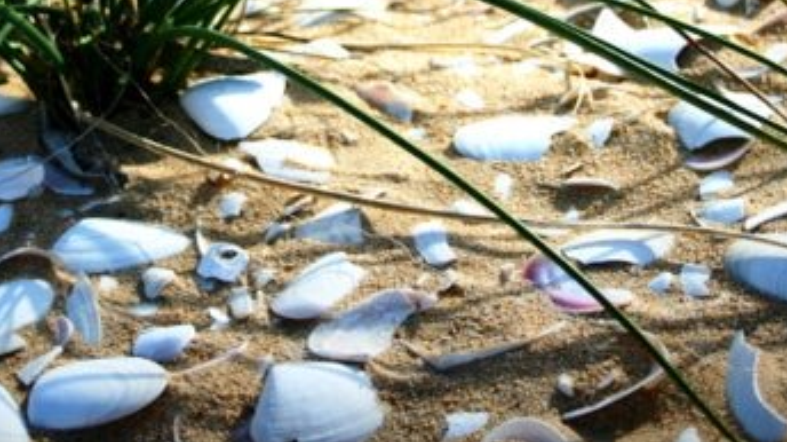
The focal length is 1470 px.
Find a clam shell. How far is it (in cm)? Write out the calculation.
Position in the image: (94, 392)
Opposite edges: (28, 408), (165, 374)
Apparent size = √((165 - 28)² + (408 - 374)²) = 141 px
Real size ≈ 3.3 cm
Depth = focal length · real size / apparent size = 1470 · 3.3 / 141 = 34.4 cm
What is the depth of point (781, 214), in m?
0.373
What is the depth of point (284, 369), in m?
0.342
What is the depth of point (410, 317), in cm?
35.8
